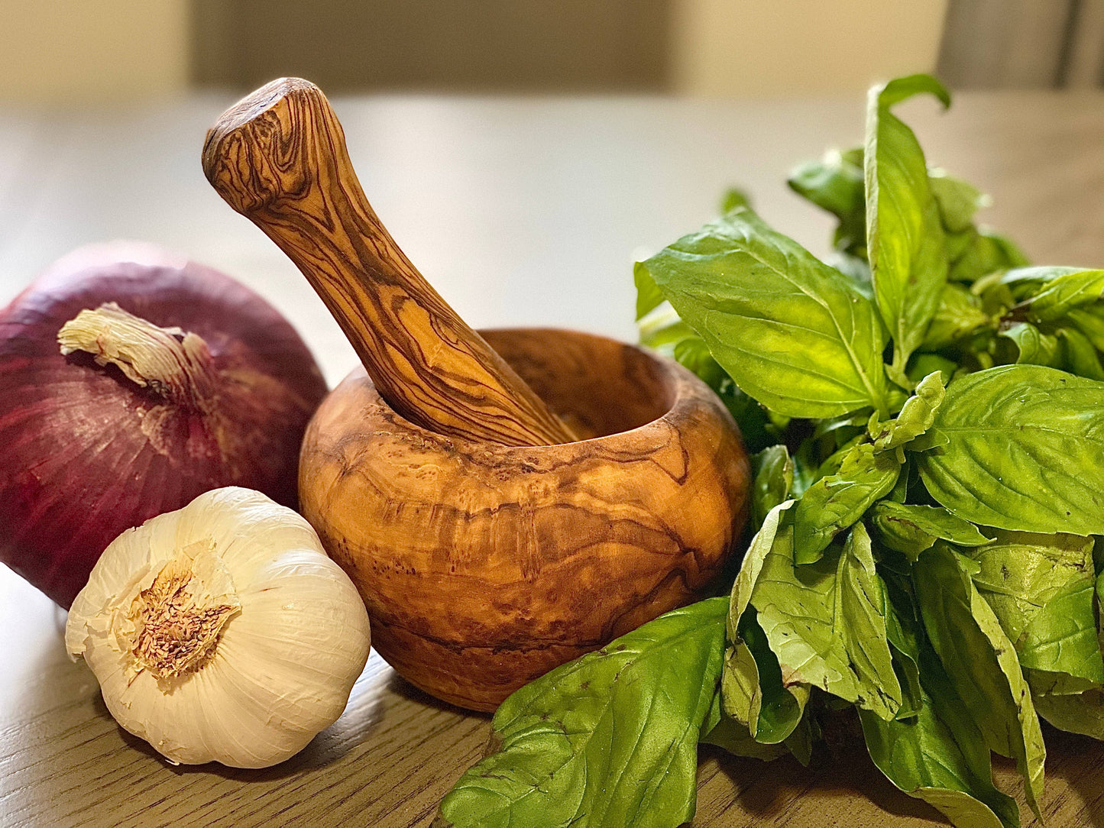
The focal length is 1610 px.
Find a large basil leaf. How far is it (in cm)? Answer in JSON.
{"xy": [903, 218], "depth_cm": 37.2}
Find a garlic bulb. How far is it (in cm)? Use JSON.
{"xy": [222, 631], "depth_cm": 32.8}
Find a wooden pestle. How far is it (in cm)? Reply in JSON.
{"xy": [366, 270], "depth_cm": 34.7}
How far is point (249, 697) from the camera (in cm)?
32.6
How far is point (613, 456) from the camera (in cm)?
33.4
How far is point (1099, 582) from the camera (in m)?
0.329
